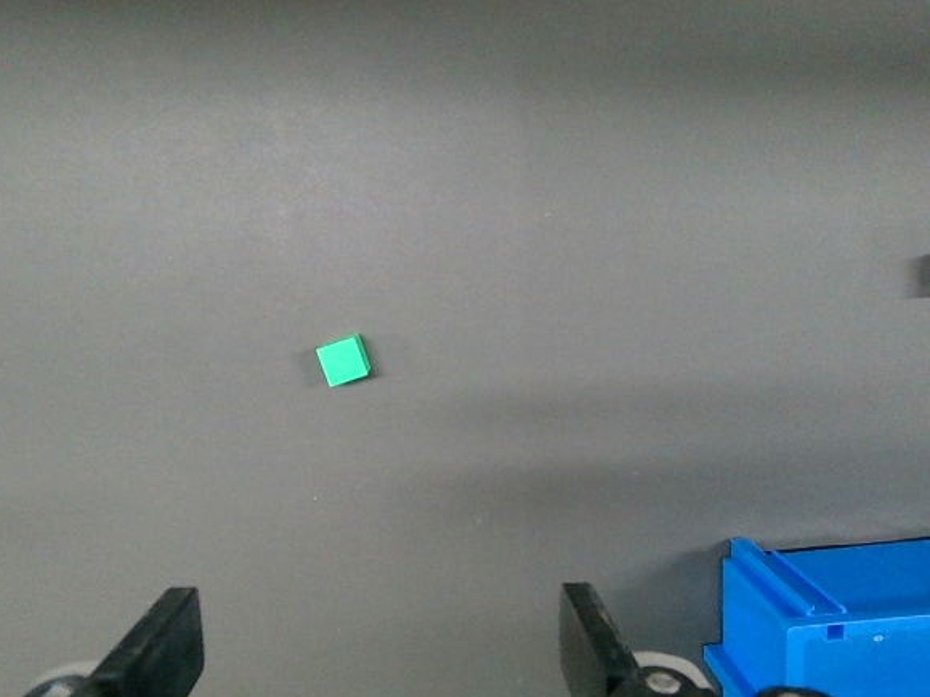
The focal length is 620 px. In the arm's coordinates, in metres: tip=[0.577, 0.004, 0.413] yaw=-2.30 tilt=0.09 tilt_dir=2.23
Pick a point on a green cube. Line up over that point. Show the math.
Green cube: at (343, 359)
Going straight down, the gripper lands at: (418, 377)
Error right in the picture ≈ -0.066 m
Error up in the picture ≈ 0.020 m
Picture right, in the arm's axes = (cos(yaw), sin(yaw)) = (cos(-2.30), sin(-2.30)) = (-0.666, -0.746)
Picture up, in the arm's axes = (-sin(yaw), cos(yaw)) = (0.746, -0.666)
Move = error right × picture right + error up × picture up = -0.066 × (-0.666, -0.746) + 0.020 × (0.746, -0.666) = (0.059, 0.036) m
Goal = tip + move = (0.577, 0.004) + (0.059, 0.036) = (0.636, 0.040) m
Distance to move = √(0.059² + 0.036²) = 0.069 m
Lined up before moving (within 0.02 m)? 0.069 ≥ 0.02, so no
